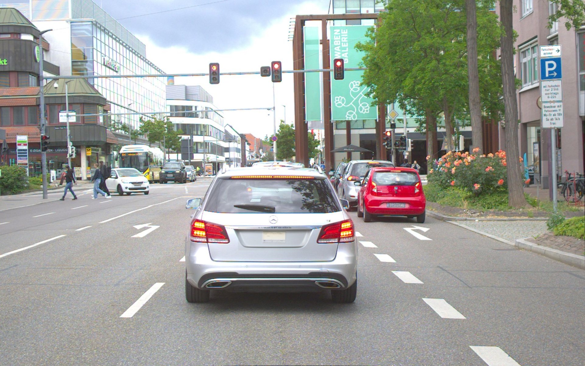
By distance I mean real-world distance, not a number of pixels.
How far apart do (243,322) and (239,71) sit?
42.2 metres

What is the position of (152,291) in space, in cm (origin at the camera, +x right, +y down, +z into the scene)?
(-163, 131, 1231)

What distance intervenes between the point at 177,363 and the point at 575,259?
9771mm

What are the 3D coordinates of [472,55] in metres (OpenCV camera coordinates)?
(7.08, -4.78, 40.59)

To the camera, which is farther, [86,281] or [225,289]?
[86,281]

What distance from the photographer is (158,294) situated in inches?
474

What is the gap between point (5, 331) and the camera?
31.2 feet

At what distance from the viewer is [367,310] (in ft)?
35.7

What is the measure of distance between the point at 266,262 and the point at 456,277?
472cm

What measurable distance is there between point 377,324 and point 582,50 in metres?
38.6

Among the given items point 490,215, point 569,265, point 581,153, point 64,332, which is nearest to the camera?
point 64,332

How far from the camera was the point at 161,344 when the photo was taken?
28.8ft

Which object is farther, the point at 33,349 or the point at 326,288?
the point at 326,288

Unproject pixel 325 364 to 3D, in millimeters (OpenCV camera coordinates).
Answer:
(267, 1397, 7940)

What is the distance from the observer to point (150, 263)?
618 inches

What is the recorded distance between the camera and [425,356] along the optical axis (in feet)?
27.5

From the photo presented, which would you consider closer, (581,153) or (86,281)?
(86,281)

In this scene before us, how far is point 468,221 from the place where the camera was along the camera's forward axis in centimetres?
2741

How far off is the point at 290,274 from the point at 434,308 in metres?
1.76

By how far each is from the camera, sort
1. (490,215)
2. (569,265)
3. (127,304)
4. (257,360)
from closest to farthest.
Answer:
(257,360) < (127,304) < (569,265) < (490,215)

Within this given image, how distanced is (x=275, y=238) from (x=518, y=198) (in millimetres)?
20254

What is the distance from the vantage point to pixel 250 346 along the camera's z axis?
28.2 feet

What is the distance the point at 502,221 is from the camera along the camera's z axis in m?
26.9
